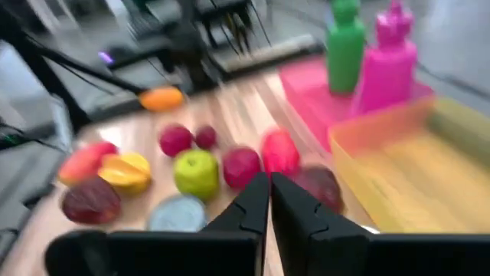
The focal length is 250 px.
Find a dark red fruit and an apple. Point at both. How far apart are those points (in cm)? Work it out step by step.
Dark red fruit: at (90, 202), depth ≈ 37.9 cm
Apple: at (196, 175), depth ≈ 37.0 cm
Difference across the image ≈ 17.0 cm
Depth difference = 37.9 - 37.0 = 0.9 cm
Straight-line distance = sqrt(difference across the image^2 + depth difference^2) = sqrt(17.0^2 + 0.9^2) = 17.0 cm
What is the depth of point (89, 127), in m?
0.710
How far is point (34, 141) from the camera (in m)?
0.727
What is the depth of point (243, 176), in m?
0.375
